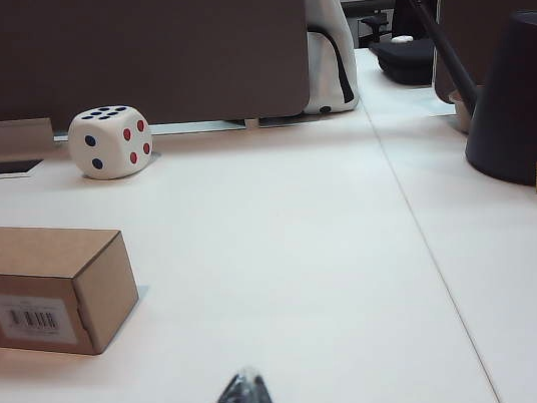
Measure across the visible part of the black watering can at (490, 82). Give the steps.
Physical span ~ 16.9 cm
Edge pixels: (466, 153), (515, 12)
Span in pixels = sqrt((515 - 466)**2 + (153 - 12)**2) = 149 px
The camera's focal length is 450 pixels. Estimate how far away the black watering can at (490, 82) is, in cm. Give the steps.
Distance from the camera = focal length * physical span / span in pixels = 450 * 16.9 / 149 = 51.0 cm
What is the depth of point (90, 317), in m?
0.316
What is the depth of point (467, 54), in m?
0.678
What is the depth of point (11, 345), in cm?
33.9
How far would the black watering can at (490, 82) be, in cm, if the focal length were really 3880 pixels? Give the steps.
Distance from the camera = focal length * physical span / span in pixels = 3880 * 16.9 / 149 = 440.1 cm
